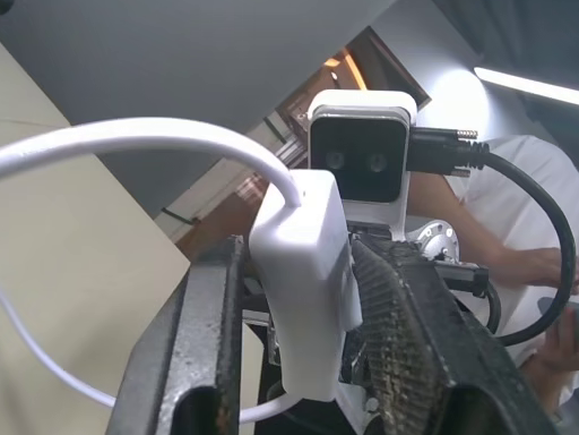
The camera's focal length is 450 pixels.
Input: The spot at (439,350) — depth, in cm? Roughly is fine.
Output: 6 cm
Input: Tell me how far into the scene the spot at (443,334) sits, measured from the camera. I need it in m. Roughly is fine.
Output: 0.07 m
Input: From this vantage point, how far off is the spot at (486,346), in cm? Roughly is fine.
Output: 7 cm
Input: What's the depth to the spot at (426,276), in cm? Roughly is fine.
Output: 8 cm
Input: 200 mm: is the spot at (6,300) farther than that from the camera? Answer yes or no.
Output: yes
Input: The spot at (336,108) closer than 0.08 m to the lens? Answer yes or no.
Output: no
